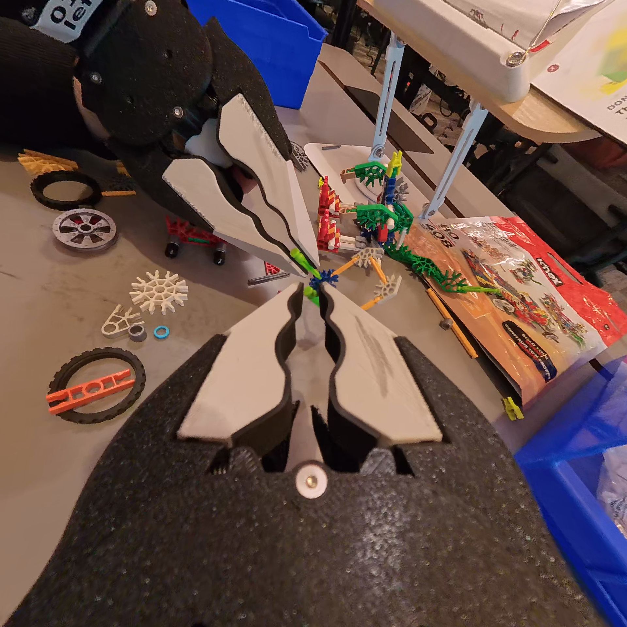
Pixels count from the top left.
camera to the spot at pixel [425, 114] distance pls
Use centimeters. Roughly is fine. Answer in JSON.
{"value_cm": 225}
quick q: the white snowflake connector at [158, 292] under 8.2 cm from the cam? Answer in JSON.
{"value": false}
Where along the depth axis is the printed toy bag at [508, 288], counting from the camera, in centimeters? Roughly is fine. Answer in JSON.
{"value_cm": 35}
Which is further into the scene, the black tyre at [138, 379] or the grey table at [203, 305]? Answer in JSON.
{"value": "grey table"}
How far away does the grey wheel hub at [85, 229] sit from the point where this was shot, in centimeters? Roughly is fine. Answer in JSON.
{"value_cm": 21}
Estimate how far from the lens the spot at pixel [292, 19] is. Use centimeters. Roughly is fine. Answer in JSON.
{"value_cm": 44}
